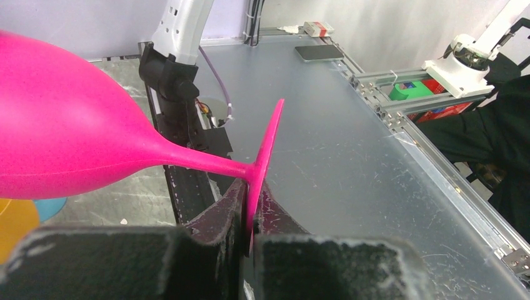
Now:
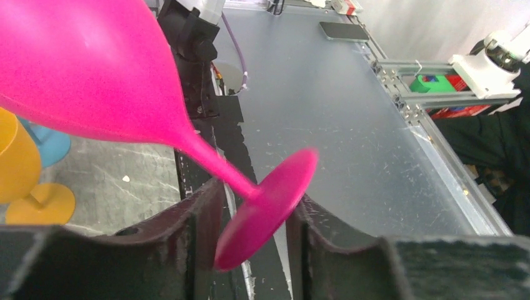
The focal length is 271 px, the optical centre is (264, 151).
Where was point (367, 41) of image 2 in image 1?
[342, 59]
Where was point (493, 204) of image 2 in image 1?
[490, 197]
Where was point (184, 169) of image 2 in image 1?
[180, 204]
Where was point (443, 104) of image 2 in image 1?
[423, 108]
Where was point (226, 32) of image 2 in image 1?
[208, 68]
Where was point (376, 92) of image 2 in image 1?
[357, 106]
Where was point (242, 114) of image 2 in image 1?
[230, 143]
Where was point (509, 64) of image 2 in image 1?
[478, 62]
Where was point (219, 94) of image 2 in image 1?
[207, 127]
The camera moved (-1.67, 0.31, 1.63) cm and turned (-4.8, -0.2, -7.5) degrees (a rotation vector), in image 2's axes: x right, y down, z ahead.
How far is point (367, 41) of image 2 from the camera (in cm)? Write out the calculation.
Same point in image 1: (342, 59)
Lens distortion: small
Corrected for the turn = (342, 59) rotated by (4.8, 0.2, 7.5) degrees = (359, 44)
Shift in x = 359 - 367 = -8 px, too small to triangulate
Depth by eye ≈ 76.4 cm
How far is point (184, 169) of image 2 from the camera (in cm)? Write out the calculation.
Same point in image 1: (180, 204)
Lens distortion: small
Corrected for the turn = (180, 204) rotated by (4.8, 0.2, 7.5) degrees = (177, 170)
Shift in x = 177 - 184 = -7 px, too small to triangulate
Depth by eye ≈ 42.3 cm
